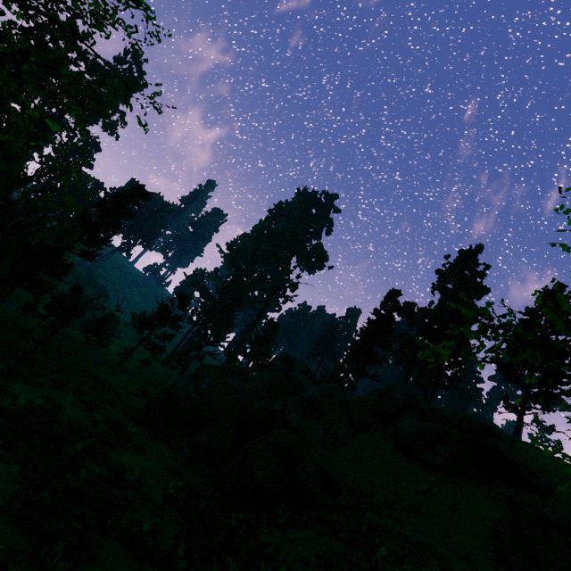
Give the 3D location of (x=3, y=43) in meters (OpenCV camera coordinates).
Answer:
(-10.61, -9.10, 10.73)

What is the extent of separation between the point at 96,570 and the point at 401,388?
23987 millimetres

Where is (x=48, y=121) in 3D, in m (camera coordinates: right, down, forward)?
(-8.39, -5.80, 10.11)

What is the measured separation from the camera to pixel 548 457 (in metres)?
18.1

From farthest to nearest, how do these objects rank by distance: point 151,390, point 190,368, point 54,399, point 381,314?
point 190,368 > point 381,314 > point 151,390 > point 54,399

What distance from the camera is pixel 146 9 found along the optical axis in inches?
456

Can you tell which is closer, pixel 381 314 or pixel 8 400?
pixel 8 400

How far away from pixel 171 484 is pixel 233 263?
71.1 m

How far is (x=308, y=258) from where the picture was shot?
68.9 m

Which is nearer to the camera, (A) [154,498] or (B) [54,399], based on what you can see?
(A) [154,498]

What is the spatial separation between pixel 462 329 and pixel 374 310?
34011 mm

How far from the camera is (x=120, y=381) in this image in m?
26.9

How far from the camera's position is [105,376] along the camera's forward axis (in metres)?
26.0

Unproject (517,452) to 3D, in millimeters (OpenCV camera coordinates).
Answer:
(14564, 10483, 17891)

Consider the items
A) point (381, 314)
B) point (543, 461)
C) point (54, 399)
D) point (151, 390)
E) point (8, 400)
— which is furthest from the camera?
point (381, 314)

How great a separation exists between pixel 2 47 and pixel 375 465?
1091 inches

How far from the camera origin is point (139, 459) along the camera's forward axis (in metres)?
12.1

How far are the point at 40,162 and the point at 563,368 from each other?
337 feet

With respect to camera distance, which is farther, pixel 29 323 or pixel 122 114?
pixel 122 114

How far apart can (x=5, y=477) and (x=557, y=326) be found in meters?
11.2

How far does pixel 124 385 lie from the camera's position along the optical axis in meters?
25.2

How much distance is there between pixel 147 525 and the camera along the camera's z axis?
22.9ft

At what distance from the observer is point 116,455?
11.2m
